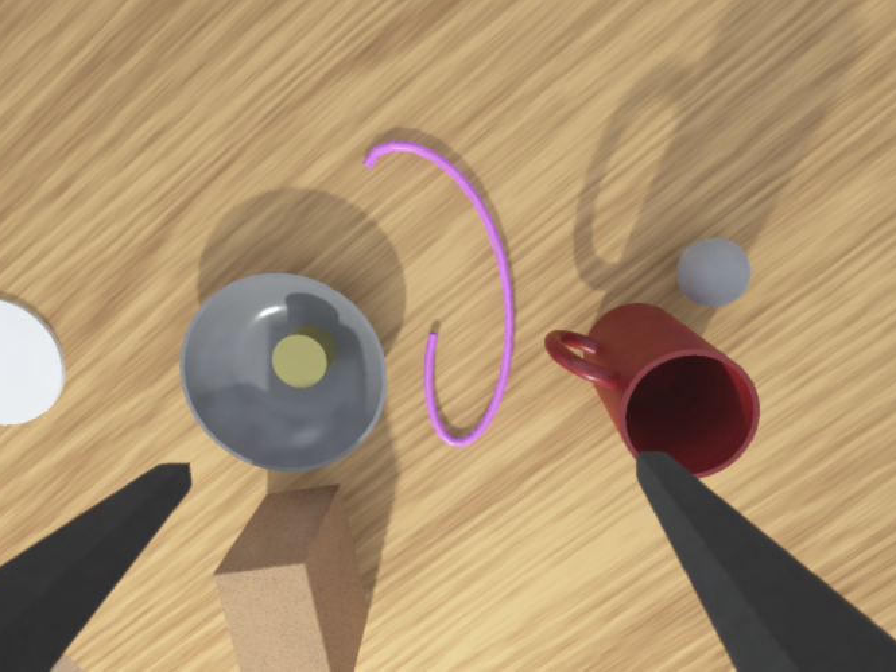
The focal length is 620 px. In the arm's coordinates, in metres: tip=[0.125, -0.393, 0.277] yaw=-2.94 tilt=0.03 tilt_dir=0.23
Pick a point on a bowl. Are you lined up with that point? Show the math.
Bowl: pixel (251, 387)
Where the gripper would land: (461, 259)
Error right in the picture ~ -0.146 m
Error up in the picture ~ -0.084 m
Picture right, in the arm's axes = (cos(yaw), sin(yaw)) = (cos(-2.94), sin(-2.94)) = (-0.980, -0.200)
Picture up, in the arm's axes = (-sin(yaw), cos(yaw)) = (0.200, -0.980)
Move = error right * picture right + error up * picture up = -0.146 * (-0.980, -0.200) + (-0.084) * (0.200, -0.980) = (0.126, 0.112) m
Goal = tip + move = (0.125, -0.393) + (0.126, 0.112) = (0.251, -0.281) m
Distance to move = sqrt(0.126**2 + 0.112**2) = 0.169 m
Lined up (within 0.02 m)? 0.169 >= 0.02, so no
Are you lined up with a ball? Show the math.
Ball: pixel (713, 272)
Where the gripper would land: (461, 259)
Error right in the picture ~ 0.149 m
Error up in the picture ~ -0.005 m
Picture right, in the arm's axes = (cos(yaw), sin(yaw)) = (cos(-2.94), sin(-2.94)) = (-0.980, -0.200)
Picture up, in the arm's axes = (-sin(yaw), cos(yaw)) = (0.200, -0.980)
Move = error right * picture right + error up * picture up = 0.149 * (-0.980, -0.200) + (-0.005) * (0.200, -0.980) = (-0.147, -0.025) m
Goal = tip + move = (0.125, -0.393) + (-0.147, -0.025) = (-0.022, -0.418) m
Distance to move = sqrt((-0.147)**2 + (-0.025)**2) = 0.149 m
Lined up (within 0.02 m)? 0.149 >= 0.02, so no
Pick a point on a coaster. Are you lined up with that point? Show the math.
Coaster: pixel (19, 364)
Where the gripper would land: (461, 259)
Error right in the picture ~ -0.303 m
Error up in the picture ~ -0.066 m
Picture right, in the arm's axes = (cos(yaw), sin(yaw)) = (cos(-2.94), sin(-2.94)) = (-0.980, -0.200)
Picture up, in the arm's axes = (-sin(yaw), cos(yaw)) = (0.200, -0.980)
Move = error right * picture right + error up * picture up = -0.303 * (-0.980, -0.200) + (-0.066) * (0.200, -0.980) = (0.284, 0.125) m
Goal = tip + move = (0.125, -0.393) + (0.284, 0.125) = (0.409, -0.268) m
Distance to move = sqrt(0.284**2 + 0.125**2) = 0.310 m
Lined up (within 0.02 m)? 0.310 >= 0.02, so no
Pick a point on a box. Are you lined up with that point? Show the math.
Box: pixel (294, 586)
Where the gripper would land: (461, 259)
Error right in the picture ~ -0.098 m
Error up in the picture ~ -0.174 m
Picture right, in the arm's axes = (cos(yaw), sin(yaw)) = (cos(-2.94), sin(-2.94)) = (-0.980, -0.200)
Picture up, in the arm's axes = (-sin(yaw), cos(yaw)) = (0.200, -0.980)
Move = error right * picture right + error up * picture up = -0.098 * (-0.980, -0.200) + (-0.174) * (0.200, -0.980) = (0.061, 0.190) m
Goal = tip + move = (0.125, -0.393) + (0.061, 0.190) = (0.186, -0.203) m
Distance to move = sqrt(0.061**2 + 0.190**2) = 0.200 m
Lined up (within 0.02 m)? 0.200 >= 0.02, so no
